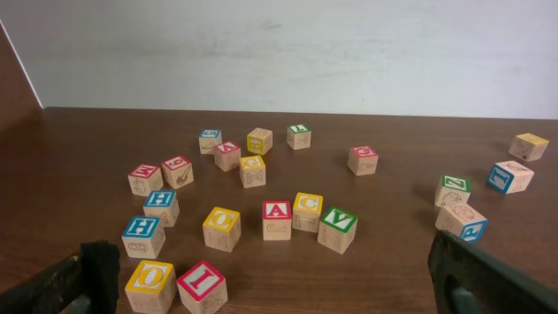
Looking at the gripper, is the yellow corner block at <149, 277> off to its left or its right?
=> Pretty sure it's left.
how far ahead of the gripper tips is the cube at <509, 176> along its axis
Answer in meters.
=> Close to 0.253 meters.
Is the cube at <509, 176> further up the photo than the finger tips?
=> Yes.
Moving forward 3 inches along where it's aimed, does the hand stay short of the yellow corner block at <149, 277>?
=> yes
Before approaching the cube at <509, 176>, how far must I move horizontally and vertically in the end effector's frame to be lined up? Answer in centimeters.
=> The in-plane displacement from the gripper axis to the cube at <509, 176> amounts to 31.3 centimeters to the right and 12.5 centimeters down.
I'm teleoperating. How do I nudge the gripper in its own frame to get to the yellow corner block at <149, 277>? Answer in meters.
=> It's 0.097 meters to the left, 0.135 meters down and 0.106 meters forward in the gripper's frame.
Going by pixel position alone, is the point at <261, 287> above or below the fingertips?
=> The point at <261, 287> appears below the fingertips in the picture.
